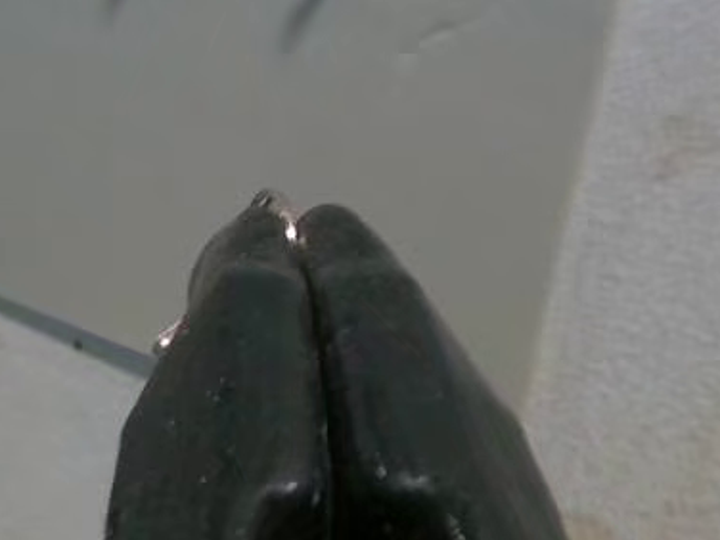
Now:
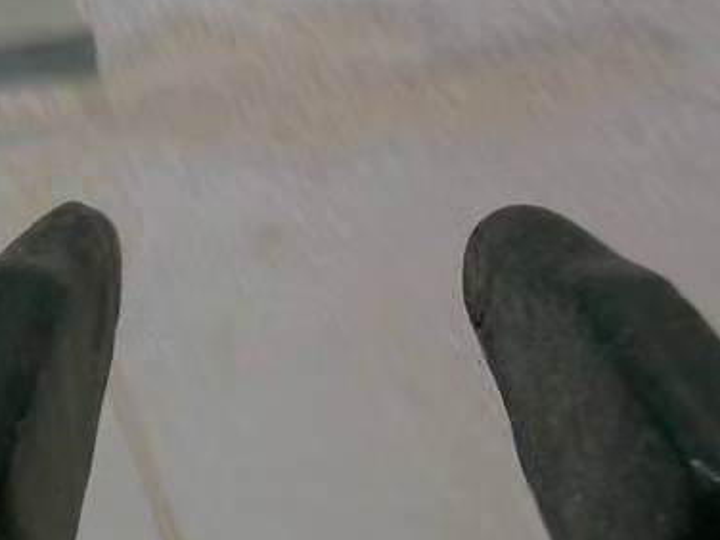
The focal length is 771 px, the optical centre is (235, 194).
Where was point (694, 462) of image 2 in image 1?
on the gripper
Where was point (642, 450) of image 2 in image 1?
on the gripper
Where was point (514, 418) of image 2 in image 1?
on the gripper
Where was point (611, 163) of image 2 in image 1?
out of view
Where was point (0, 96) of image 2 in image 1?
hidden
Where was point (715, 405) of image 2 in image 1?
on the gripper
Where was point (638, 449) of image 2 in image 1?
on the gripper
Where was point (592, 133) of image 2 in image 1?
out of view
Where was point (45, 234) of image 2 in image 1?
on the gripper
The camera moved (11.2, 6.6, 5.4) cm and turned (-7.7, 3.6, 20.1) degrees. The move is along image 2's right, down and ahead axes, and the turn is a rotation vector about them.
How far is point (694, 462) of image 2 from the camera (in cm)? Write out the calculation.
Same point in image 1: it moves with the camera, so can't triangulate
Depth: about 5.7 cm
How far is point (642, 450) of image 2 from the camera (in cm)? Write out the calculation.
Same point in image 1: it moves with the camera, so can't triangulate
Depth: about 6.1 cm
